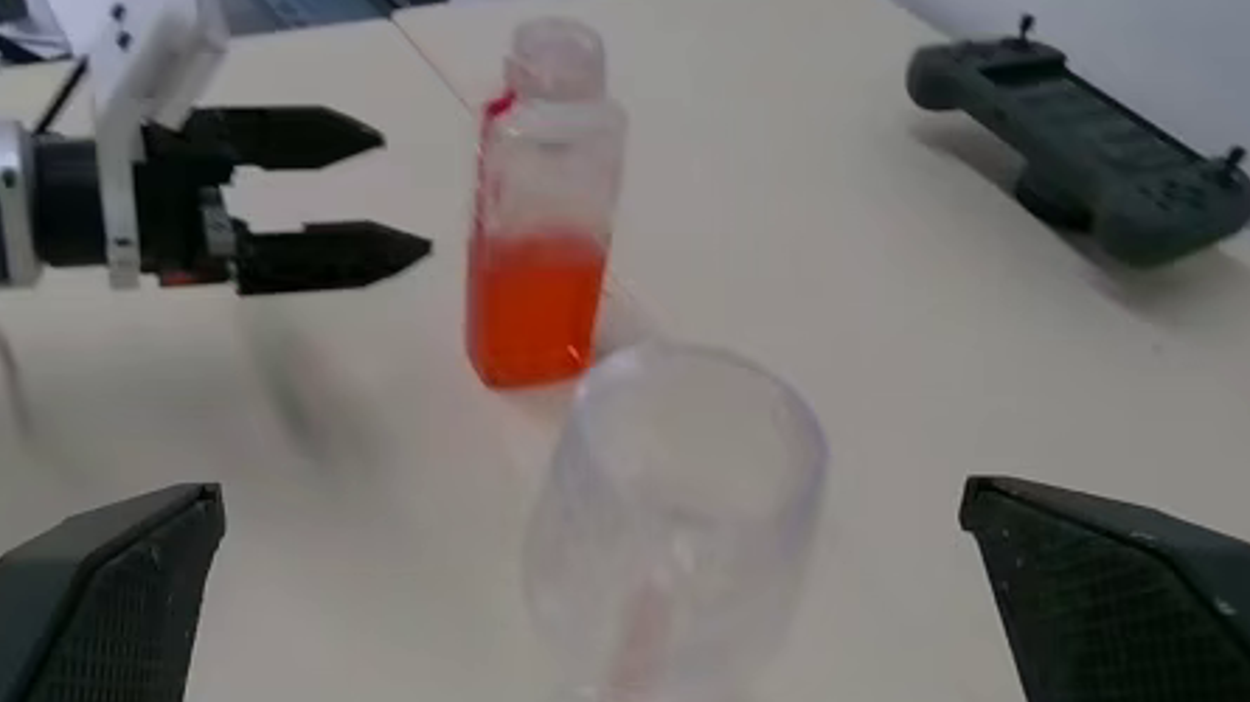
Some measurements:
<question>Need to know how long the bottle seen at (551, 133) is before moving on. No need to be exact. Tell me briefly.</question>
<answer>16 cm, roughly.</answer>
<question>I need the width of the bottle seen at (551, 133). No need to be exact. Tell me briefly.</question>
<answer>I'd put it at 6 cm.</answer>
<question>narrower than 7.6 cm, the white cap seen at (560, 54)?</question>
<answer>yes</answer>
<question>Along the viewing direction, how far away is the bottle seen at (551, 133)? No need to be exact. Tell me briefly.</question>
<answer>It's about 43 cm away.</answer>
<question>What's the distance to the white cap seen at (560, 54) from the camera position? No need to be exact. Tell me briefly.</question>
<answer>Its depth is about 42 cm.</answer>
